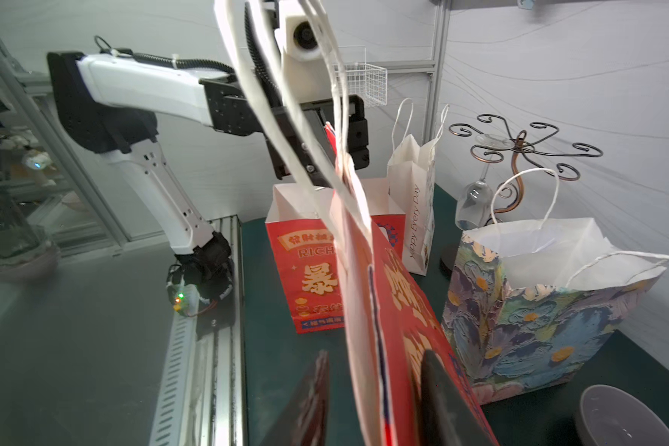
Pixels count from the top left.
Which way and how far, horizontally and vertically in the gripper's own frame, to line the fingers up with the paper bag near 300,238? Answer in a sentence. The gripper should go 11.1 centimetres to the left and 10.9 centimetres down.
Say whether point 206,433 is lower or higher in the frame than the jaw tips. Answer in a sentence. Point 206,433 is lower in the frame.
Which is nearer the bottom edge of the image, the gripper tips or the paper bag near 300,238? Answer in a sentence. The gripper tips are nearer the bottom of the image than the paper bag near 300,238.
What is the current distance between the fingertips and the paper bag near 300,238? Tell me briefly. About 31.6 centimetres from the paper bag near 300,238.
